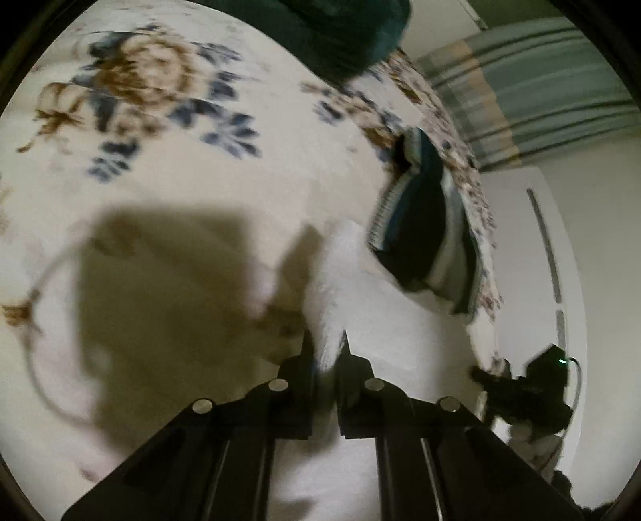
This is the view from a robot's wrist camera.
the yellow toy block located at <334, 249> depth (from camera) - yellow toy block not found
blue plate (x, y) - not in view
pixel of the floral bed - <180, 168>
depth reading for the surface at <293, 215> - 19 cm
